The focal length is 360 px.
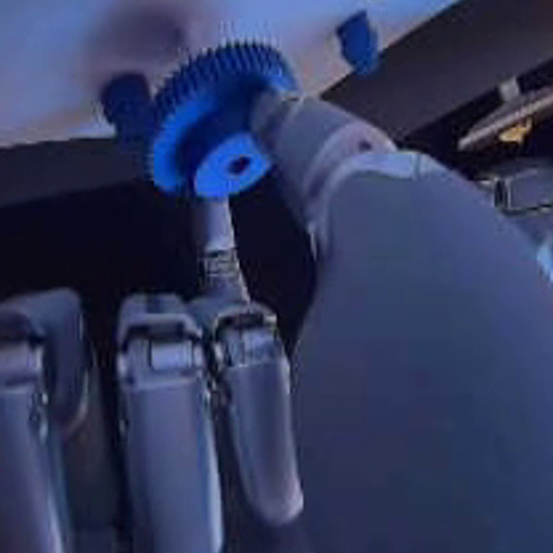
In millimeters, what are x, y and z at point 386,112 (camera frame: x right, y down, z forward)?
(130, -157, 398)

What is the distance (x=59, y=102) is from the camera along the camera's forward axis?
0.436 ft

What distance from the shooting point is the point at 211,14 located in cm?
13.0

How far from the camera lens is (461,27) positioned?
22.3 cm

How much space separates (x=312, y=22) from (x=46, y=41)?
0.123 m

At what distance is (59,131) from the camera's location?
15.2 centimetres

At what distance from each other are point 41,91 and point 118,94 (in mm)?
33

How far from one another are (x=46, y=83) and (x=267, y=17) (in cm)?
9.7

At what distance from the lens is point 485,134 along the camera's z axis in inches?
53.61

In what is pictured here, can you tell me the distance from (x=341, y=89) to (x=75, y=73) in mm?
208

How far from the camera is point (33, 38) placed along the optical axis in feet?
0.311

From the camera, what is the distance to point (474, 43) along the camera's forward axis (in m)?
0.263

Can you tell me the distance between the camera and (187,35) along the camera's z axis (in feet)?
0.447

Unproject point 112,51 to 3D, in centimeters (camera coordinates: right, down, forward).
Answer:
(-6.6, -7.0, 12.3)

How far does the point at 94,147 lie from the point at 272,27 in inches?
4.82

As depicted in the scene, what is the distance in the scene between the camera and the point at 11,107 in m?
0.117

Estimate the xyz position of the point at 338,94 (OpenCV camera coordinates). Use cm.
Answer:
(5.1, -12.3, 28.2)
